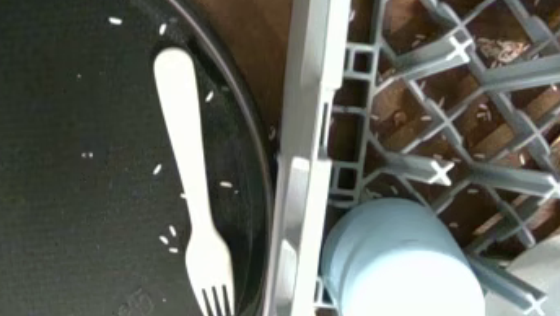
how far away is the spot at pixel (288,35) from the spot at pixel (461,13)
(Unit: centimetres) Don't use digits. ten centimetres
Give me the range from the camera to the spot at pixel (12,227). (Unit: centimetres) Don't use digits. thirty centimetres
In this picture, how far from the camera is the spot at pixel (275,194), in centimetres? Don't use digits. thirty-one centimetres
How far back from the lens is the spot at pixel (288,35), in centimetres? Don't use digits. thirty-one centimetres
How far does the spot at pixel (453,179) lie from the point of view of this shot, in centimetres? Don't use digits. thirty-two centimetres
